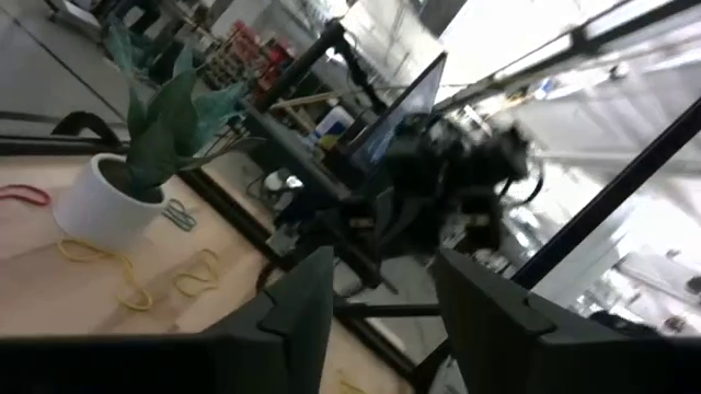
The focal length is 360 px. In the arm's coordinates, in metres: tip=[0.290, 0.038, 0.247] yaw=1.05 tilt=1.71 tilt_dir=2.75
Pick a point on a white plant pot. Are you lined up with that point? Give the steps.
White plant pot: pixel (103, 217)
Where the gripper would land if lowered straight down: below the picture
Gap right in the picture: about -0.180 m
Gap up in the picture: about 0.276 m
Picture right, in the arm's axes = (cos(yaw), sin(yaw)) = (cos(1.05), sin(1.05)) = (0.498, 0.867)
Picture up, in the arm's axes = (-sin(yaw), cos(yaw)) = (-0.867, 0.498)
Move = gap right * picture right + gap up * picture up = -0.180 * (0.498, 0.867) + 0.276 * (-0.867, 0.498) = (-0.329, -0.019) m
Target = tip + move = (0.290, 0.038) + (-0.329, -0.019) = (-0.039, 0.019) m
Distance to move = sqrt((-0.329)^2 + (-0.019)^2) = 0.330 m
Lined up (within 0.02 m)? 0.330 >= 0.02, so no
